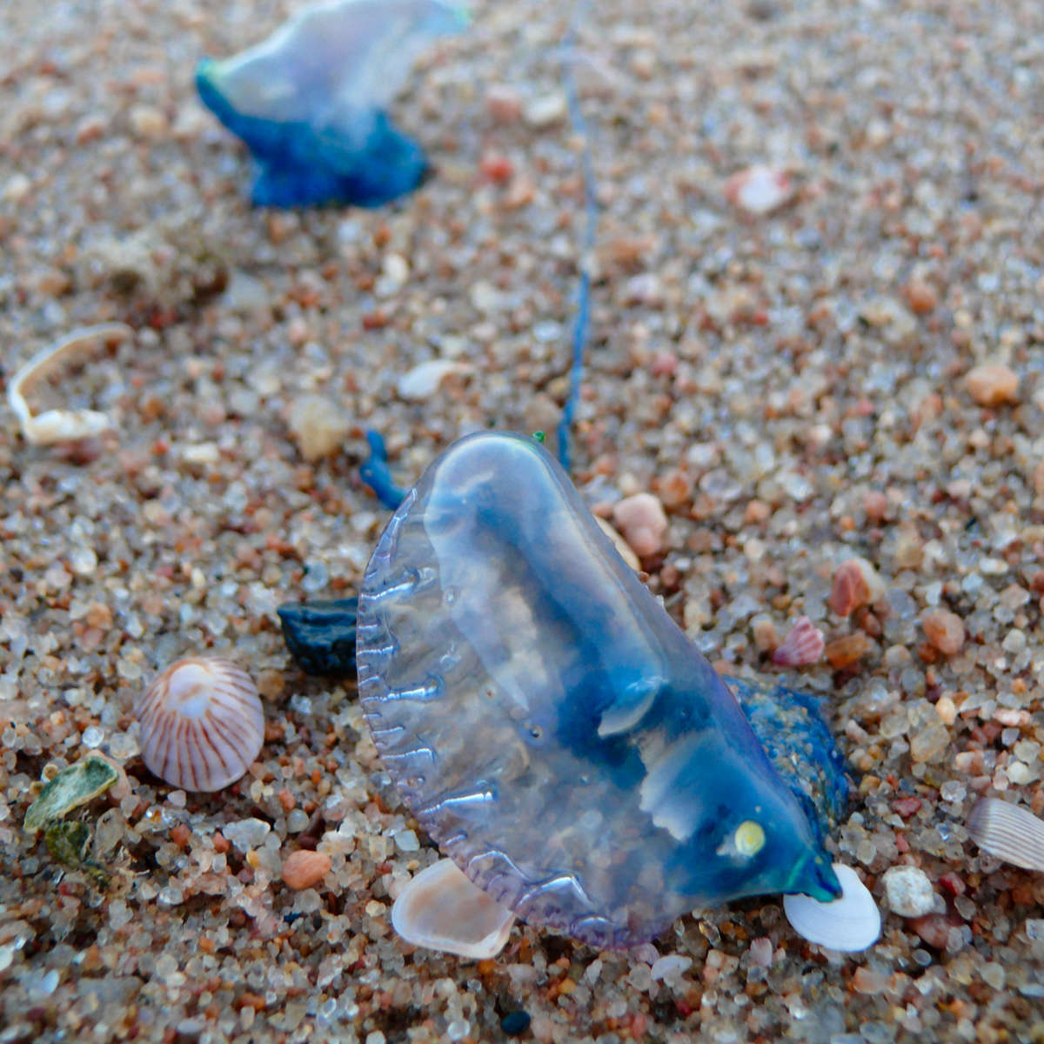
Which is farther away in this picture, the white seashell at pixel (x=200, y=724) or point (x=285, y=211)?

Point (x=285, y=211).

The small pebble at pixel (x=317, y=426): less than 10 centimetres from camera? (Y/N)

N.

Please tell me the depth of point (x=944, y=38) as seen from the camera. Give it in cm.

17.2 centimetres.

Camera distance of point (x=445, y=382)? Give it in cm.

14.7 centimetres.

How far back from the lens is point (x=140, y=532)? Give it in cm.

13.3 centimetres.

